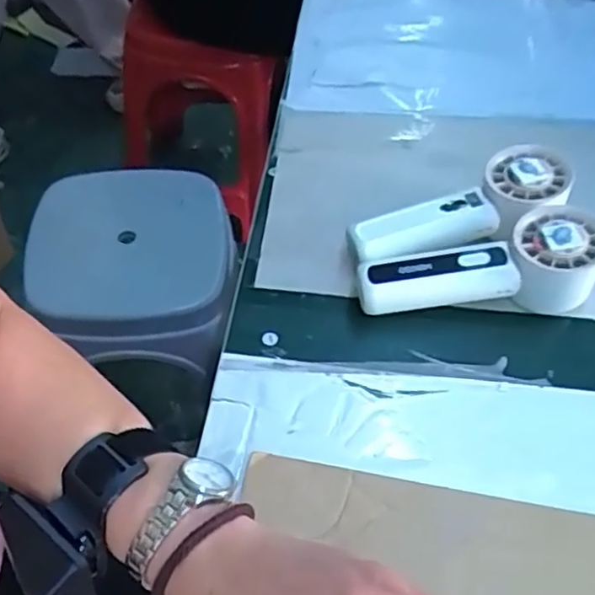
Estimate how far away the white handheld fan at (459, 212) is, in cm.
47.5
